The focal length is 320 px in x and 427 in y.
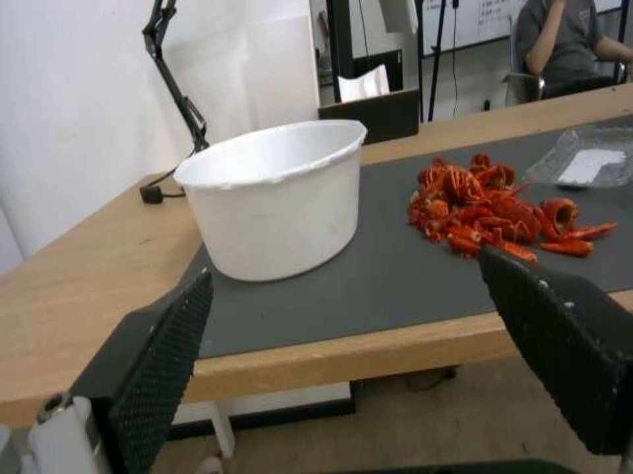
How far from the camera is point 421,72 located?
8.377 ft

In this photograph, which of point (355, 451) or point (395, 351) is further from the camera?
point (355, 451)

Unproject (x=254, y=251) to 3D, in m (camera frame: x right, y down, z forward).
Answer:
(-0.062, 0.006, 0.324)

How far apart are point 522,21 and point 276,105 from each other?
1.992 m

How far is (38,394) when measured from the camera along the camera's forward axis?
26.3 centimetres

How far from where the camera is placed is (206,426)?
119.4 cm

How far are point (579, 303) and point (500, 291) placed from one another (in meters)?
0.028

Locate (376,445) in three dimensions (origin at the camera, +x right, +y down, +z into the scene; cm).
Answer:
(20.3, 50.1, 105.8)

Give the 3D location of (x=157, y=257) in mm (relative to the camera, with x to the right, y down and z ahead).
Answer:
(-219, 14, 441)

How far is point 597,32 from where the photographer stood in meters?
2.004

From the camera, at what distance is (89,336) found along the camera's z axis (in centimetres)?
31.6

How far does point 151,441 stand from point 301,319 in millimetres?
208

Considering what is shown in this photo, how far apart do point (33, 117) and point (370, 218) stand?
91.6 centimetres

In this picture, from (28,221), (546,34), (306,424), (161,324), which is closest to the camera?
(161,324)

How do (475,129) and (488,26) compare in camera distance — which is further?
(488,26)

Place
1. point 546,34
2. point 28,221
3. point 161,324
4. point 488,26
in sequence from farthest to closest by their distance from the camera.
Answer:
1. point 488,26
2. point 546,34
3. point 28,221
4. point 161,324

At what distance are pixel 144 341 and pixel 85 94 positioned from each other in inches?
37.27

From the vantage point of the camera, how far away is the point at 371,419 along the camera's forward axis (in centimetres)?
113.2

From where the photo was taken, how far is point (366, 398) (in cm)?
120.2

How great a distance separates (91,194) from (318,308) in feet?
2.837

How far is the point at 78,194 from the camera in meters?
0.877

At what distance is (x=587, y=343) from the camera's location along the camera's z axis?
7.1 cm

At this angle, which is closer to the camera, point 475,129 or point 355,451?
point 475,129
